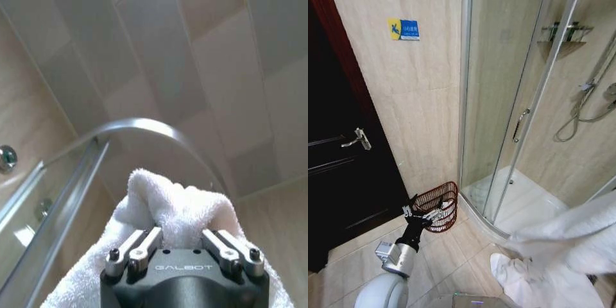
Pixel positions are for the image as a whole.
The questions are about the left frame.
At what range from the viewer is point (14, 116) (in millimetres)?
1085

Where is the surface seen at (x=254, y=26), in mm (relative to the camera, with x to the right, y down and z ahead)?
(498, -474, 1004)

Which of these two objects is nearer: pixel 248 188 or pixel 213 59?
pixel 213 59

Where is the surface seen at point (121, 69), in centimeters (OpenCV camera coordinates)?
(-18.3, -36.1, 120.7)

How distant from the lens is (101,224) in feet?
4.655

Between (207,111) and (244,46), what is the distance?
323 millimetres

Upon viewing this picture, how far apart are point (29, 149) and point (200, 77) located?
0.953 metres

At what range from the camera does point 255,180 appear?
4.445ft

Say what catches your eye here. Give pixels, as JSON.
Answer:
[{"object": "white towel", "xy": [177, 205]}]

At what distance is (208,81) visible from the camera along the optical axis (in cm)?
115.6

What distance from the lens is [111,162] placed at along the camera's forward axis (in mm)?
1451

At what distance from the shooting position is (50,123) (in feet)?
4.195

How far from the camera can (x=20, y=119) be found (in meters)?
1.112

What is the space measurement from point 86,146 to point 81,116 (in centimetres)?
42.8

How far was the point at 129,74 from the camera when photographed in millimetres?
1211

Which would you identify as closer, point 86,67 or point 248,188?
point 86,67

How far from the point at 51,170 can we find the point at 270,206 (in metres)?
1.281

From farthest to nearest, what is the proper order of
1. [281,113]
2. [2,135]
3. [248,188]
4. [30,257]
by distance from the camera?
[248,188]
[281,113]
[2,135]
[30,257]
